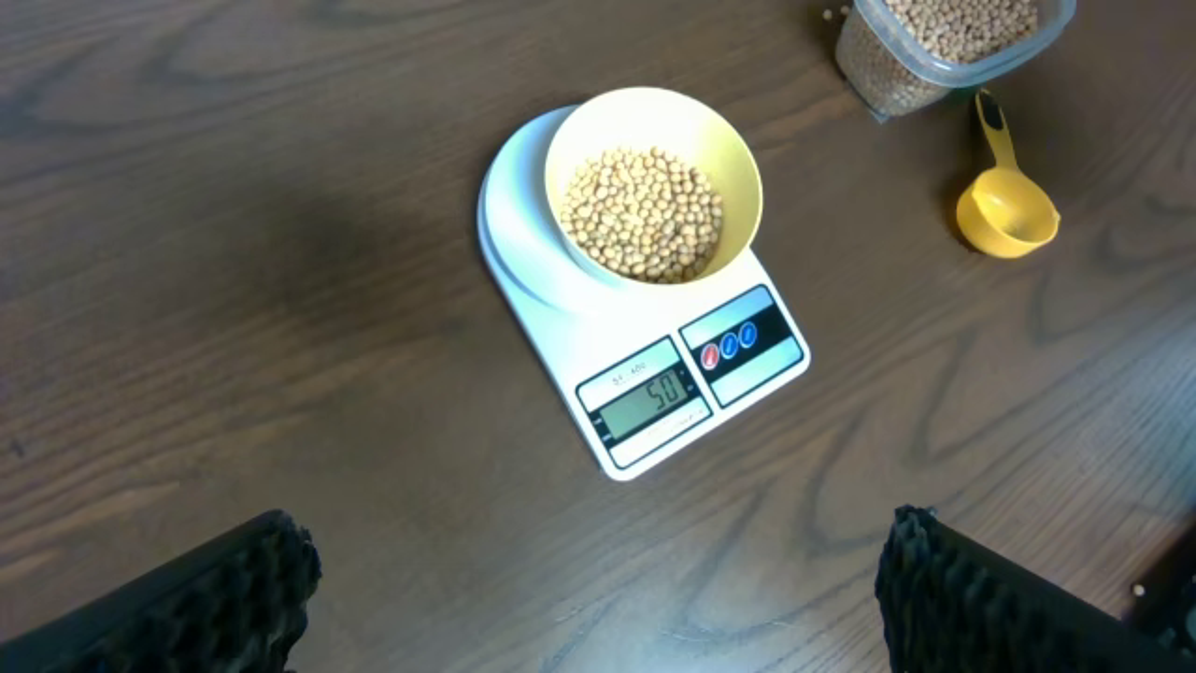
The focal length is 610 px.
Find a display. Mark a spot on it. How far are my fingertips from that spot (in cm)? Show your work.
Where the fingertips would meet: pixel (597, 551), depth ≈ 9.5 cm
Display: pixel (658, 395), depth ≈ 36.1 cm
Ahead = object depth − fingertip depth = 36.1 − 9.5 = 26.6 cm
Right of the fingertips ≈ 3.4 cm
Down from the fingertips ≈ 0.1 cm
Total distance = √(ahead² + right² + down²) = √(26.6² + 3.4² + 0.1²) = 26.8 cm
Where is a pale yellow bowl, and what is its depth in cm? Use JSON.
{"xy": [641, 118], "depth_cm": 35.6}
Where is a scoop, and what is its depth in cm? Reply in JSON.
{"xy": [1006, 214], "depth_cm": 43.7}
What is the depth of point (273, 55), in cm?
40.5
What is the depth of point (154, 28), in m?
0.397
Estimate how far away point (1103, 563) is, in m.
0.397
